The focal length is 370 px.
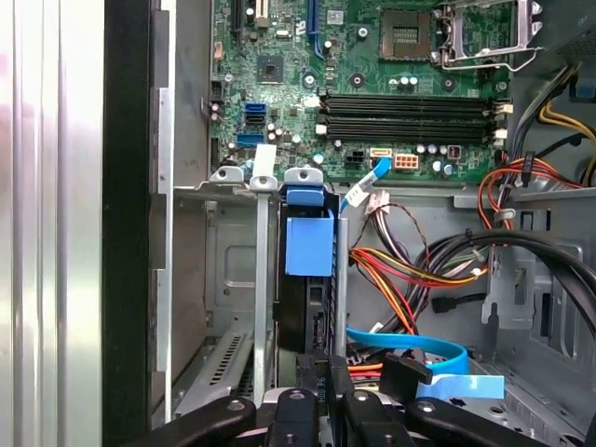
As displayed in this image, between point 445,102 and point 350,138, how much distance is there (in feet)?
0.27

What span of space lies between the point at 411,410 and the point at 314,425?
0.03 metres

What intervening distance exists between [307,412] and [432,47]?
0.988ft

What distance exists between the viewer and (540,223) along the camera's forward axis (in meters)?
0.26

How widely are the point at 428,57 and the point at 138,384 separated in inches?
12.07

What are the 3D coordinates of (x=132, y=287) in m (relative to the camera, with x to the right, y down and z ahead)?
(-0.068, 0.024, 0.152)

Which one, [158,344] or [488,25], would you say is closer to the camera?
[158,344]

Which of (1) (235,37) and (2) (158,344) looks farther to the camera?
(1) (235,37)

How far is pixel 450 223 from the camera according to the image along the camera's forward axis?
1.041 ft

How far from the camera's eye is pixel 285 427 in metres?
0.09

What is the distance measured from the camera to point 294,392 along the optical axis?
114 millimetres

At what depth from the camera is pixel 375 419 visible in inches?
3.81

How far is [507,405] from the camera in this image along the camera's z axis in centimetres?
23.2

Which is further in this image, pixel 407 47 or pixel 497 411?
pixel 407 47

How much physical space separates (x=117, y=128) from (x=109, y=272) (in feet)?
0.20

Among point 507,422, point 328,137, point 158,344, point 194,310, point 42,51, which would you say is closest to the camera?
point 158,344

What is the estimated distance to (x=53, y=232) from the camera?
12.81 inches

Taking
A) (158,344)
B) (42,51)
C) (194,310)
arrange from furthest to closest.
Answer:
(42,51) > (194,310) > (158,344)

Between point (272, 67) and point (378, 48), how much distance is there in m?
0.09

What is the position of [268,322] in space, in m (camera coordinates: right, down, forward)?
(-0.014, 0.044, 0.174)

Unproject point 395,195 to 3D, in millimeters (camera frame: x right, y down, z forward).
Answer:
(83, -28, 314)

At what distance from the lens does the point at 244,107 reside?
30.0cm

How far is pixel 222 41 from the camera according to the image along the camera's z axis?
0.30 m
